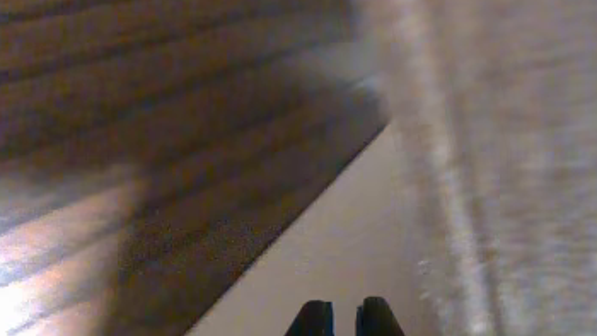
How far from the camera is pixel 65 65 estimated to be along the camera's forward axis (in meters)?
0.092

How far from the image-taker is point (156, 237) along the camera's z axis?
5.02 inches

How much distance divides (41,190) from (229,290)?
3.06 inches

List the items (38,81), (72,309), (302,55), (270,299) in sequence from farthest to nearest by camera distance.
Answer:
(270,299) → (302,55) → (72,309) → (38,81)

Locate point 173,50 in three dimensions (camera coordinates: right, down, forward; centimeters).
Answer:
(-2.5, -2.4, 11.3)

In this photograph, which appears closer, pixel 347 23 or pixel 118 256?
pixel 118 256

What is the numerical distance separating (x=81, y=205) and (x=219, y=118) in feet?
0.131

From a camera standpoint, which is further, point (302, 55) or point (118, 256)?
point (302, 55)

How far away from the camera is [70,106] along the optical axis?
0.314ft

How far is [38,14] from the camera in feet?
0.278

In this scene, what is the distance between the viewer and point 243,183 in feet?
0.499

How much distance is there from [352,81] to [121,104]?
10.4 cm

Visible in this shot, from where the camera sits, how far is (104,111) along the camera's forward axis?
0.103 m

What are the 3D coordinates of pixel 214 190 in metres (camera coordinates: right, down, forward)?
(-0.021, 0.005, 0.141)

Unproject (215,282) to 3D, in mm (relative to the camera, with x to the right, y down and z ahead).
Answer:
(-22, 31, 155)

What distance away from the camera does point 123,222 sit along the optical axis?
0.116 m

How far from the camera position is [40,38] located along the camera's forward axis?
0.086 metres

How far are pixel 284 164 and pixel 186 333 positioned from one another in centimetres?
5.4

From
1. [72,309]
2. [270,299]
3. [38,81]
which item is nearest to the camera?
[38,81]

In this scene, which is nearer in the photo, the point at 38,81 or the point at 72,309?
the point at 38,81

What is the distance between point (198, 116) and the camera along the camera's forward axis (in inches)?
4.99
